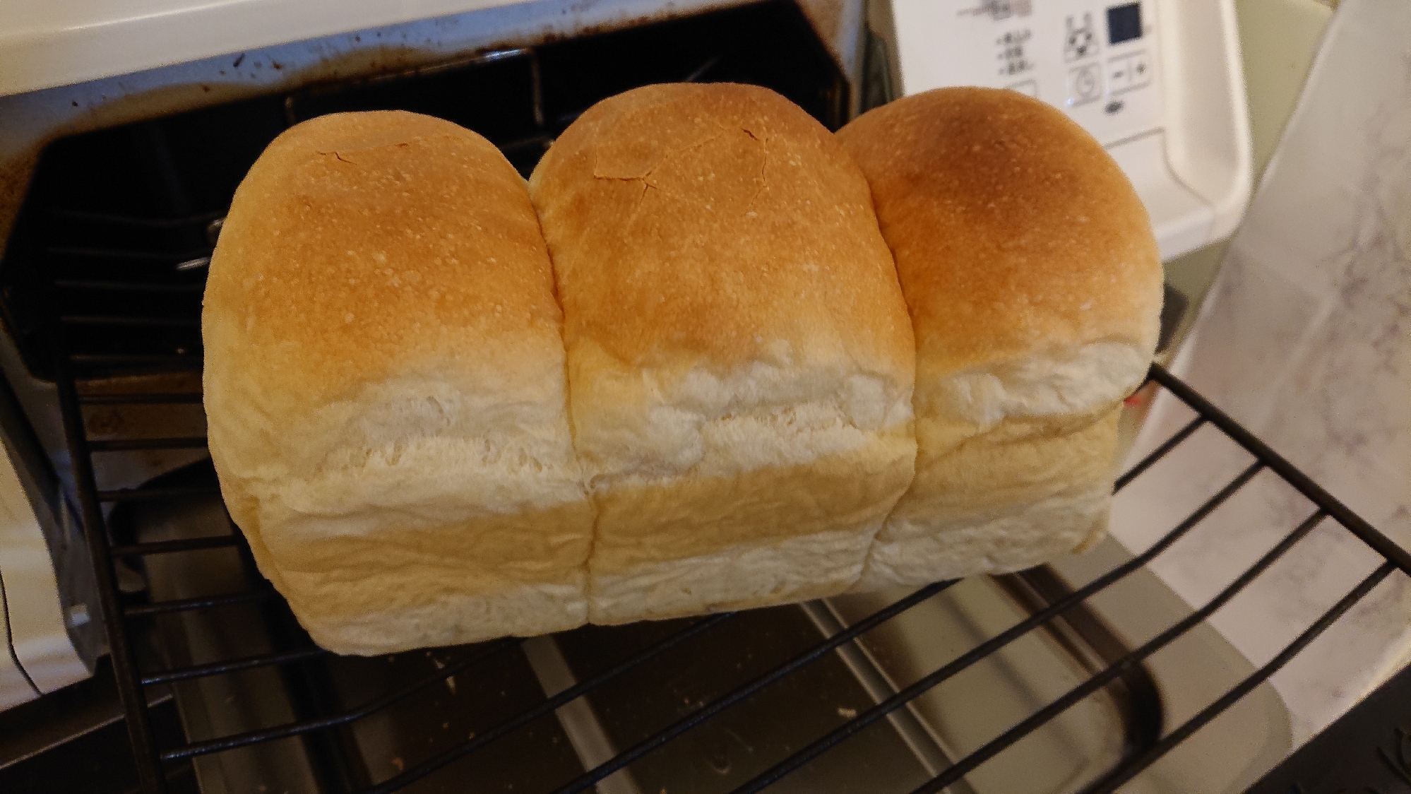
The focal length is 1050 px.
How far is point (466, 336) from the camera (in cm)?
23.3
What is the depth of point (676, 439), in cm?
25.1
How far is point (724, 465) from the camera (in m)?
0.261
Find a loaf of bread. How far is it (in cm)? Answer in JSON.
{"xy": [397, 387], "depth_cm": 23.0}
